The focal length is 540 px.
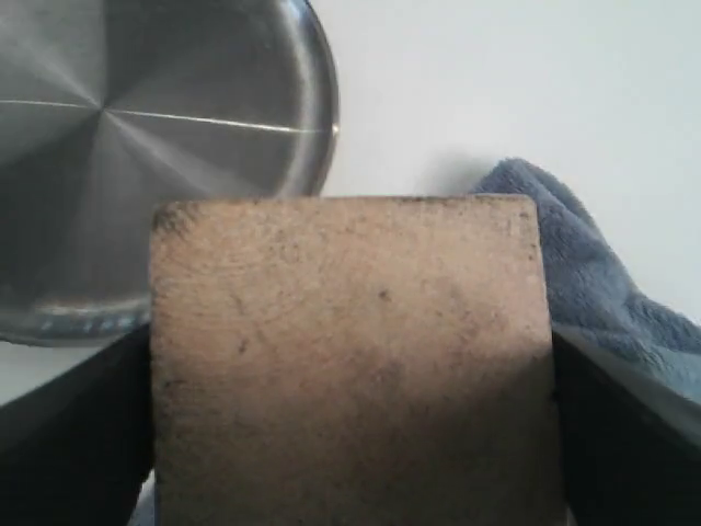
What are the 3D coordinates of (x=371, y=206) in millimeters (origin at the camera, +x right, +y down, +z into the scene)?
(4, -7, 107)

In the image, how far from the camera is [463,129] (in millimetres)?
313

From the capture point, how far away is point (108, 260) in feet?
0.91

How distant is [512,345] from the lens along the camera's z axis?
0.354ft

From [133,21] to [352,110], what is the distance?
0.434ft

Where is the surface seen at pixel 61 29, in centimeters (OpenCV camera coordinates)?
(-15.9, -11.8, 30.2)

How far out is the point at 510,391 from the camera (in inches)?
4.21

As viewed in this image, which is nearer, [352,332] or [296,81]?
[352,332]

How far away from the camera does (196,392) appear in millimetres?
101

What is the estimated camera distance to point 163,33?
307 mm

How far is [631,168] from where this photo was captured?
1.037ft

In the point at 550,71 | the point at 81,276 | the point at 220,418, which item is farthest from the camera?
the point at 550,71

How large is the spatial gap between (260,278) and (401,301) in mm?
28

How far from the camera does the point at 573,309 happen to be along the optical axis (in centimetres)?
23.6

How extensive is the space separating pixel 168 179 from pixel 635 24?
0.30 m

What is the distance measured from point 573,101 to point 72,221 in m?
0.29

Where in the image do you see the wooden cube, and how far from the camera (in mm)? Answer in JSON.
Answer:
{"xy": [351, 362], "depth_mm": 105}

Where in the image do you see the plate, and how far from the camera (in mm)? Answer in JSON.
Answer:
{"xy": [142, 164], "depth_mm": 290}

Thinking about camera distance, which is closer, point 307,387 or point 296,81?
point 307,387
